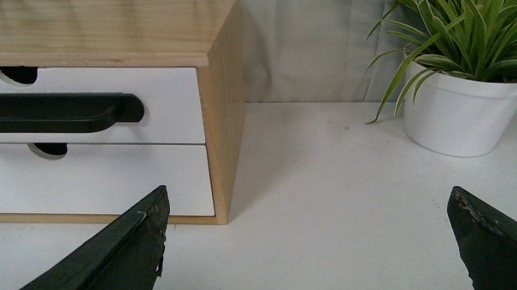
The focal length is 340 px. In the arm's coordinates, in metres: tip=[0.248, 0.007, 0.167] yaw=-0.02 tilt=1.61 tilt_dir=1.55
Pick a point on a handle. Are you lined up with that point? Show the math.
Handle: pixel (26, 113)
Going straight down, the gripper lands: below the image
Offset right in the image: about -0.220 m
Offset up in the image: about 0.177 m
Image right, in the arm's axes = (cos(yaw), sin(yaw)) = (cos(-0.02), sin(-0.02)) = (1.000, -0.020)
Image up, in the arm's axes = (-sin(yaw), cos(yaw)) = (0.020, 1.000)
Move = offset right * image right + offset up * image up = -0.220 * (1.000, -0.020) + 0.177 * (0.020, 1.000) = (-0.216, 0.181) m
Goal = tip + move = (0.248, 0.007) + (-0.216, 0.181) = (0.032, 0.188) m
Length of the move = sqrt((-0.216)^2 + 0.181^2) = 0.282 m
Lined up (within 0.02 m)? 0.282 >= 0.02, so no
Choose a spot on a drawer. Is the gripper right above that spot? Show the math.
Drawer: pixel (99, 179)
Going straight down, the gripper lands: below the image
Offset right in the image: about -0.192 m
Offset up in the image: about 0.204 m
Image right, in the arm's axes = (cos(yaw), sin(yaw)) = (cos(-0.02), sin(-0.02)) = (1.000, -0.020)
Image up, in the arm's axes = (-sin(yaw), cos(yaw)) = (0.020, 1.000)
Move = offset right * image right + offset up * image up = -0.192 * (1.000, -0.020) + 0.204 * (0.020, 1.000) = (-0.188, 0.208) m
Goal = tip + move = (0.248, 0.007) + (-0.188, 0.208) = (0.060, 0.215) m
Length of the move = sqrt((-0.188)^2 + 0.208^2) = 0.280 m
Lined up (within 0.02 m)? 0.280 >= 0.02, so no
